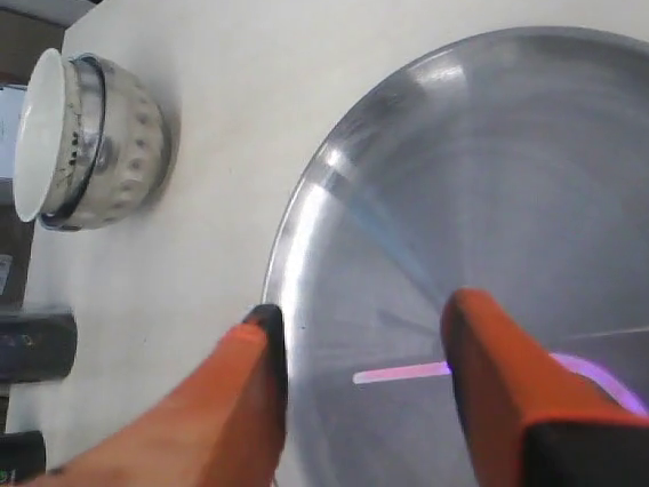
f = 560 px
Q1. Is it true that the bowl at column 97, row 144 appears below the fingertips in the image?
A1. no

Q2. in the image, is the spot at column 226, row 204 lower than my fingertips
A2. no

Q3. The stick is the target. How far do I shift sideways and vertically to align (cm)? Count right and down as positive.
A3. 1.7, 9.6

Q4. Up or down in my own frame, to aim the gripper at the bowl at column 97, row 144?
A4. down

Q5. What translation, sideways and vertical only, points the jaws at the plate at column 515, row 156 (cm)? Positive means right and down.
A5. 6.3, -0.5

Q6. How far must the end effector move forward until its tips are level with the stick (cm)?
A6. 11.2

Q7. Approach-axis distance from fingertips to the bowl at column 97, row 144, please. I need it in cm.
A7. 27.9

